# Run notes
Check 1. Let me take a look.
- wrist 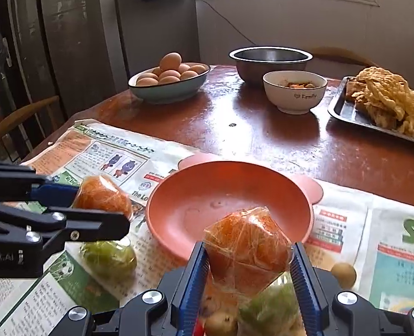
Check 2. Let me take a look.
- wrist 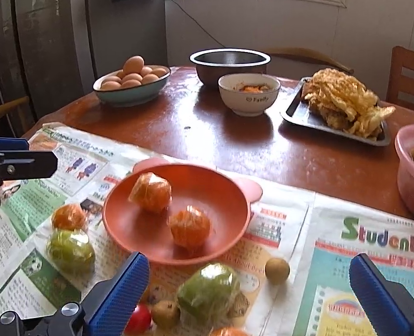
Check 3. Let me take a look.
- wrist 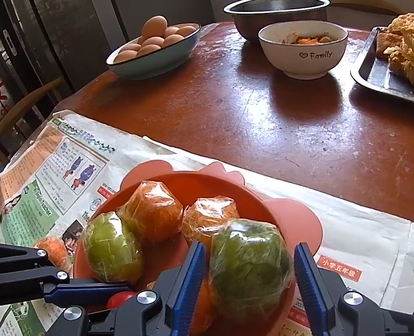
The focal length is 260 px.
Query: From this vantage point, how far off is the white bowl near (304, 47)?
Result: Around 0.242 m
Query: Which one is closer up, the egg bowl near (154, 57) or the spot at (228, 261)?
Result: The spot at (228, 261)
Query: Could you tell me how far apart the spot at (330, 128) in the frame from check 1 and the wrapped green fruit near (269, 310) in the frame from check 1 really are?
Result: Around 0.328 m
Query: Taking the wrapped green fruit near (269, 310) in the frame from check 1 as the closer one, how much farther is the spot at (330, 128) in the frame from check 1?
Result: Around 0.243 m
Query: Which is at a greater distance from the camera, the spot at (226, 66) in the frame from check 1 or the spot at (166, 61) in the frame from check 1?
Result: The spot at (226, 66) in the frame from check 1
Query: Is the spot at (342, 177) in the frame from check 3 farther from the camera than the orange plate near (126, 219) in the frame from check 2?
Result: No
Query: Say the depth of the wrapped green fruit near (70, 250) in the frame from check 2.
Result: Around 0.206 m
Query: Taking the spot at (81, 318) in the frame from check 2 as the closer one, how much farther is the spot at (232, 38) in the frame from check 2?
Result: Around 1.127 m
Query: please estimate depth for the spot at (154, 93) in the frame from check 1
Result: Around 0.494 m
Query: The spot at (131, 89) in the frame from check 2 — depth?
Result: Around 0.487 m
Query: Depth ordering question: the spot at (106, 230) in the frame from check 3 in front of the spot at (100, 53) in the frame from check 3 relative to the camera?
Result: Yes
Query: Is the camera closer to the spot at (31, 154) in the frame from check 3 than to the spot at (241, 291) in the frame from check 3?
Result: No
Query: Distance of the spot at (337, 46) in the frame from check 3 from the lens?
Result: Around 0.239 m
